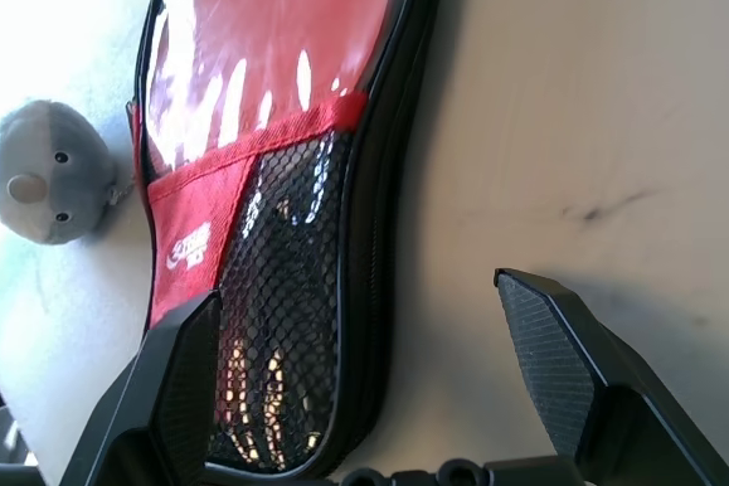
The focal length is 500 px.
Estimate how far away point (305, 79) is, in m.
0.183
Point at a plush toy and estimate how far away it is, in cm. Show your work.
Position in the image: (50, 174)
Endpoints: (17, 110), (80, 236)
Span in pixels = √((80 - 17)² + (236 - 110)²) = 141 px
True span ≈ 6.5 cm
Distance from the camera = focal length · true span / span in pixels = 500 · 6.5 / 141 = 23.0 cm
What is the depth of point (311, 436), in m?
0.150
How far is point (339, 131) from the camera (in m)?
0.161
